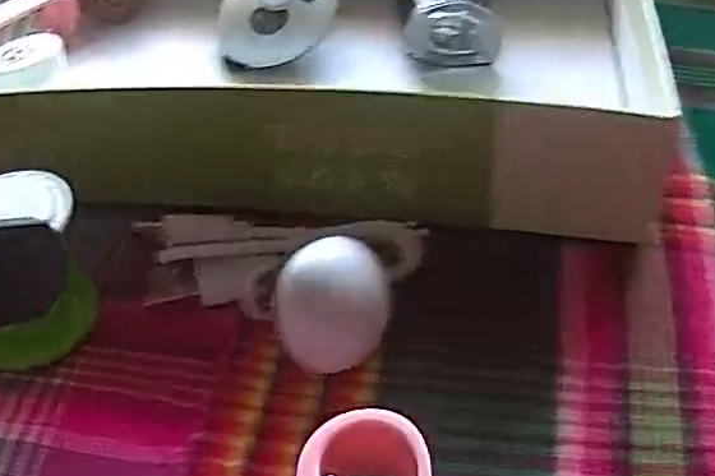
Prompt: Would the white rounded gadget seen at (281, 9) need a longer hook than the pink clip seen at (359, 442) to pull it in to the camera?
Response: Yes

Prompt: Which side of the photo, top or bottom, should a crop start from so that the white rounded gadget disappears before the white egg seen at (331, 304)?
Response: Top

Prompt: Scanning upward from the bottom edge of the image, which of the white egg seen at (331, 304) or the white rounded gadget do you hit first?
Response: The white egg

